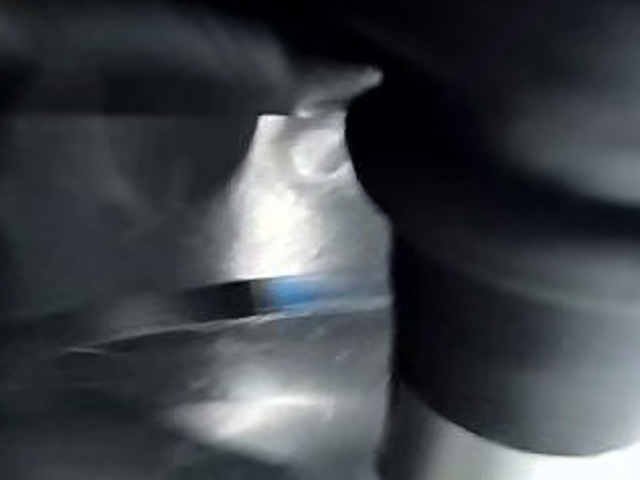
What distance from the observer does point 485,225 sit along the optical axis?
8.2 centimetres

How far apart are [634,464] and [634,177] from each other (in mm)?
53

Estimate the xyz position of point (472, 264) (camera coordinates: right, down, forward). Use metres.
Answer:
(0.021, 0.003, 0.084)

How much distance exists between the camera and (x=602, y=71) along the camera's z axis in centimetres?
7.8

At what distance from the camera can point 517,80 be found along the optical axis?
0.081 meters

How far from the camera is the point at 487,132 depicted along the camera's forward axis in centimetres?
8.2

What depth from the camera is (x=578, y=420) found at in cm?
9.1

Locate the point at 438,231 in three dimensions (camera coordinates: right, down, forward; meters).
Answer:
(0.016, -0.001, 0.084)

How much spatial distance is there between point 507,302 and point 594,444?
0.103ft

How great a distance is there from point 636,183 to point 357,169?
3.5cm

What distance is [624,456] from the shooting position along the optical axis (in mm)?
97

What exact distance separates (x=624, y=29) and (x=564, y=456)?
0.205 feet

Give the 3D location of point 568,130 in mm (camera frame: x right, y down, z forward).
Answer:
(31, -13, 80)

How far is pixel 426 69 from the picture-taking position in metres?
0.079

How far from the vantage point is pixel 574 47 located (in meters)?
0.079

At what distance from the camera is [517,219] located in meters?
0.081

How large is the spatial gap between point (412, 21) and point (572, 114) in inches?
0.90
